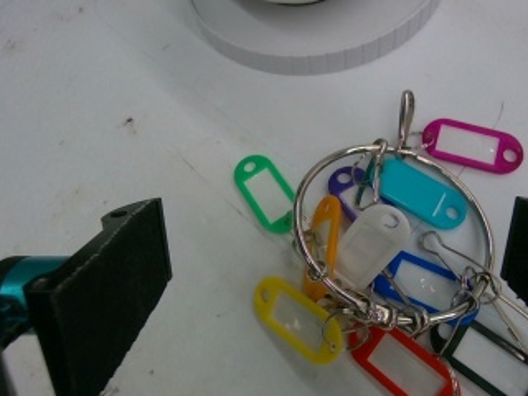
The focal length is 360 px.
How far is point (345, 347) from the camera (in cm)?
15.4
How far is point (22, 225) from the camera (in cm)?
19.9
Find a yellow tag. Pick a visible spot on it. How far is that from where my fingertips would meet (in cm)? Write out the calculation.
Where the fingertips would meet: pixel (325, 218), depth ≈ 11.2 cm
Yellow tag: pixel (291, 314), depth ≈ 15.4 cm
Ahead = object depth − fingertip depth = 15.4 − 11.2 = 4.2 cm
Right of the fingertips ≈ -1.1 cm
Down from the fingertips ≈ 4.4 cm
Distance = √(ahead² + right² + down²) = √(4.2² + (-1.1)² + 4.4²) = 6.2 cm
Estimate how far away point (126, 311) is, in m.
0.073
